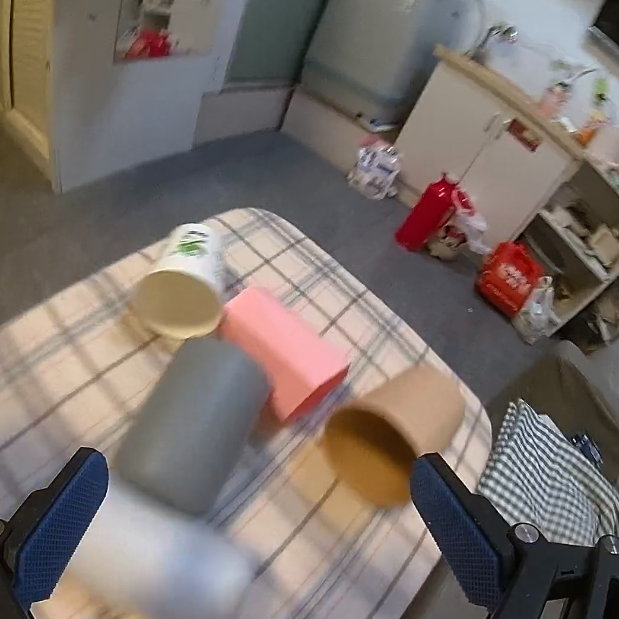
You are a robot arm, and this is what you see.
Input: When the checked cloth near [60, 378] is dragged toward the photo's centre, which side of it leads, right or left?
Output: Right
Input: Were this image turned on its side counterclockwise, would the brown paper cup near [374, 440] be shown above or below the white cup near [179, 303]?
Output: Above
Input: Is the checked cloth near [60, 378] neither left of the centre nor in the exact middle of the photo?
Output: No
Input: If this photo were flipped top to bottom, would the pink cup near [305, 367] appear to the left or right of the white cup near [179, 303]?
Output: Right
Input: A vertical line starts at the photo's centre and slides sideways. To cross the grey cup near [179, 453] before reaching a side edge, which way should it slide, right or left?
Output: Left
